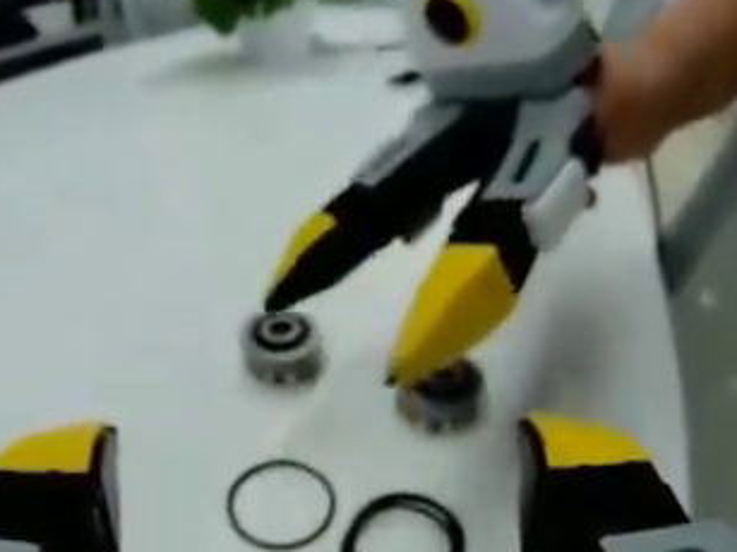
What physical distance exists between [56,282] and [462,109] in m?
0.283

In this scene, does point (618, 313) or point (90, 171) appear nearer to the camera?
point (618, 313)

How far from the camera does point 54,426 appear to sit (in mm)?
210

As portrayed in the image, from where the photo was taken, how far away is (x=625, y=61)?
0.716 ft

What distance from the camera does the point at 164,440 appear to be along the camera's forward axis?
215 mm

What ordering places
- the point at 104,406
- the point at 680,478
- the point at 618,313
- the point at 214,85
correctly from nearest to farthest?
the point at 680,478 → the point at 104,406 → the point at 618,313 → the point at 214,85

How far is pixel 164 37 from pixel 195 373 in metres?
1.349

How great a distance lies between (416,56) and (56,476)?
8.38 inches

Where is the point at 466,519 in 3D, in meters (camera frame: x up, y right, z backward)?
(-0.101, 0.042, -0.192)

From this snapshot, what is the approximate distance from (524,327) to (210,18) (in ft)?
2.592

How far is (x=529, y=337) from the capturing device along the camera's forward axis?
28.4 centimetres

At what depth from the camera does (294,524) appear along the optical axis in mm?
188

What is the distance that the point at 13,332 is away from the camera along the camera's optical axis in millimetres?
259

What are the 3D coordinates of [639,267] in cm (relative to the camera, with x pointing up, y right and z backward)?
(-0.1, 20.1, -34.2)

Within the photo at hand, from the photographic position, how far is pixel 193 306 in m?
0.297

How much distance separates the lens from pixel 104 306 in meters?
0.290

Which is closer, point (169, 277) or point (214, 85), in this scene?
point (169, 277)

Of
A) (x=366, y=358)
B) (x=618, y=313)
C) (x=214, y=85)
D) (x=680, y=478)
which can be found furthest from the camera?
(x=214, y=85)

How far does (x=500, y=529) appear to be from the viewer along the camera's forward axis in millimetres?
187

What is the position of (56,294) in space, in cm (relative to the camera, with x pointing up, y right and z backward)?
(-1.9, -20.5, -29.5)

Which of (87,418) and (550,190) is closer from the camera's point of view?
(550,190)

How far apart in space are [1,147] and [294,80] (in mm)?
462

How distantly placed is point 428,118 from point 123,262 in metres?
0.231
